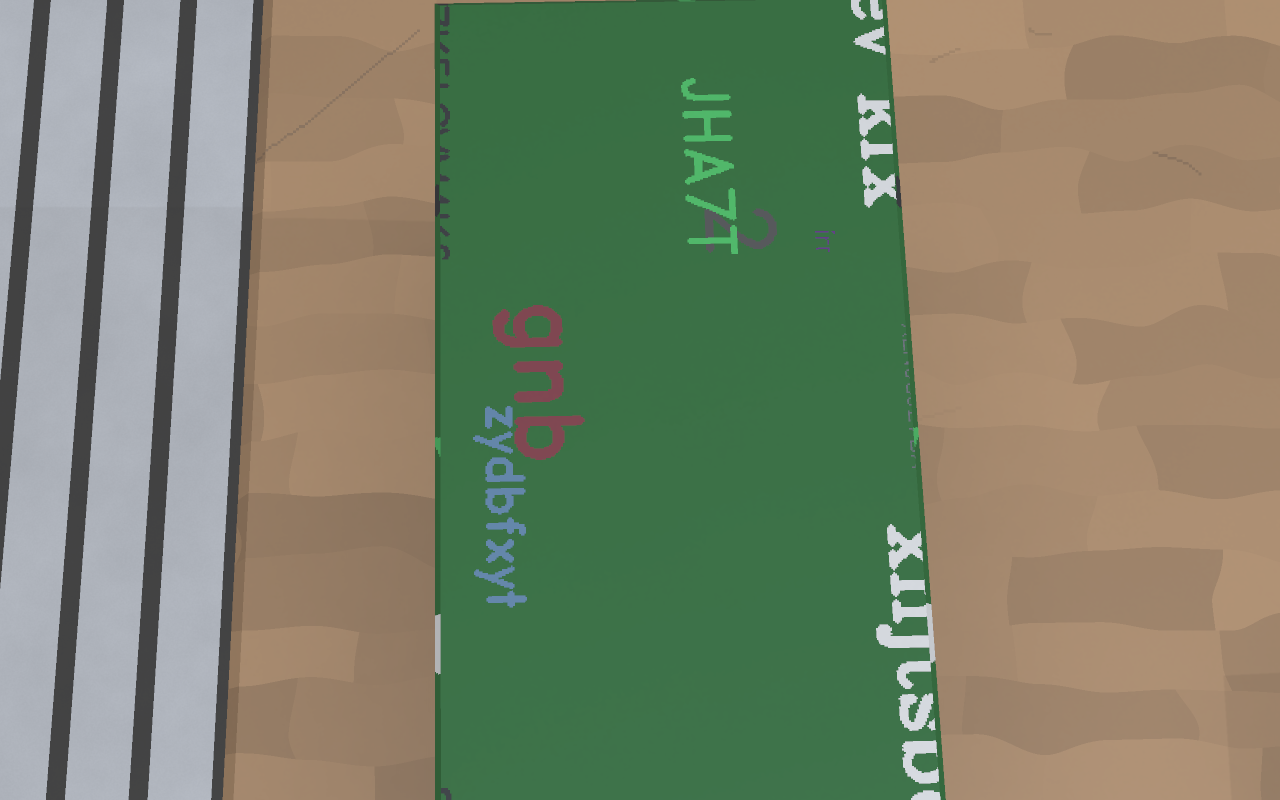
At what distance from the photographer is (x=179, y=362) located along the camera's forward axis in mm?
1182

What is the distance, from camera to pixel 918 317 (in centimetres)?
44.6

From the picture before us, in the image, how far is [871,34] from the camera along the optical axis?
37.5 cm

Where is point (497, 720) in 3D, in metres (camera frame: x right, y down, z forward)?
(-0.018, 0.041, 0.336)

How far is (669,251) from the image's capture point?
1.187 feet

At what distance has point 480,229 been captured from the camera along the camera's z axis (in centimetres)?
36.2

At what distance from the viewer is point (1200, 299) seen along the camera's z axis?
1.469 feet

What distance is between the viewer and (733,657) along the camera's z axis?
0.340m

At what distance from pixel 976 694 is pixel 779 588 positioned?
0.289 feet

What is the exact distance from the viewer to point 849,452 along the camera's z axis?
13.82 inches

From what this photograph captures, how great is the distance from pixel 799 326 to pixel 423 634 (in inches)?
3.89

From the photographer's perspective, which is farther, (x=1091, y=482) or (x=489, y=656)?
(x=1091, y=482)

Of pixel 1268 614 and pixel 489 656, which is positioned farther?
pixel 1268 614

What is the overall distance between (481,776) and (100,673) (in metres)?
0.825

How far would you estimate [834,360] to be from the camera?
1.168 feet

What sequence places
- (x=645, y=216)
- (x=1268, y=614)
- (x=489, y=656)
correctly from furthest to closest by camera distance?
(x=1268, y=614) → (x=645, y=216) → (x=489, y=656)

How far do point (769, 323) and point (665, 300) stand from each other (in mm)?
15

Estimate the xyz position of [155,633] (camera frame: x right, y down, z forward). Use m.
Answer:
(-0.210, 0.101, 1.135)

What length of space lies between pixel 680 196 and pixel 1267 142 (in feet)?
0.465

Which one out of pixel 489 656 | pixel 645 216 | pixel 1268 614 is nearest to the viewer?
pixel 489 656

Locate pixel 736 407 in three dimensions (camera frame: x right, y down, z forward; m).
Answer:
(0.013, 0.001, 0.353)
